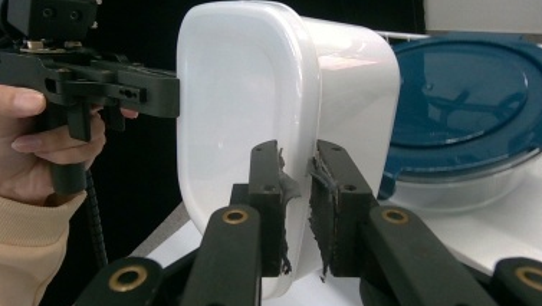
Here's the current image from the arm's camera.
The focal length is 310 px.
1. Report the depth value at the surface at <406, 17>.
1.268 metres.
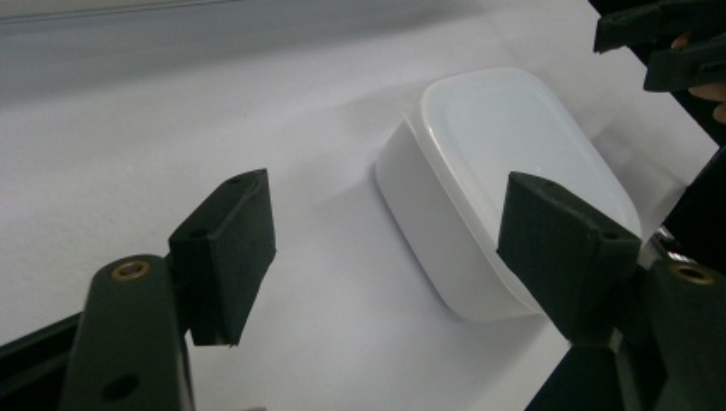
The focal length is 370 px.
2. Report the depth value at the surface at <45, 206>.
0.149 metres.
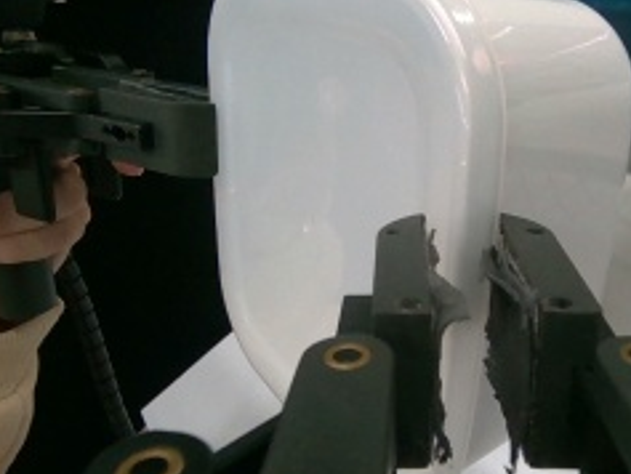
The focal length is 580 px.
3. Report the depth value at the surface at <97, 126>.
0.194 metres.
